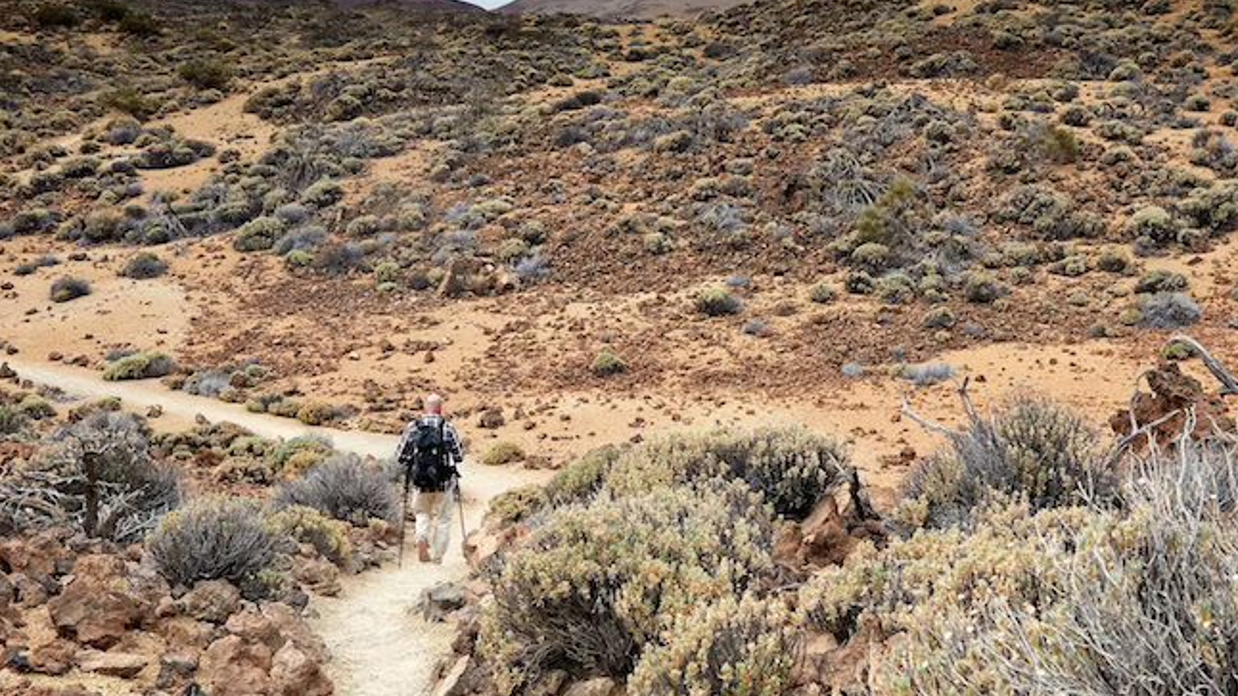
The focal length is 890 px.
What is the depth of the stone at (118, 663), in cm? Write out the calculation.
Endpoints: (78, 659), (148, 664)
Actual span ≈ 36.4 cm
Span in the image = √((148 - 78)² + (664 - 659)²) = 70 px
Depth = focal length · actual span / span in the image = 890 · 36.4 / 70 = 462.8 cm
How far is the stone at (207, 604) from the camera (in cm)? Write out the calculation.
Endpoints: (182, 601), (240, 601)
Actual span ≈ 36.4 cm
Span in the image = 240 - 182 = 58 px
Depth = focal length · actual span / span in the image = 890 · 36.4 / 58 = 558.6 cm
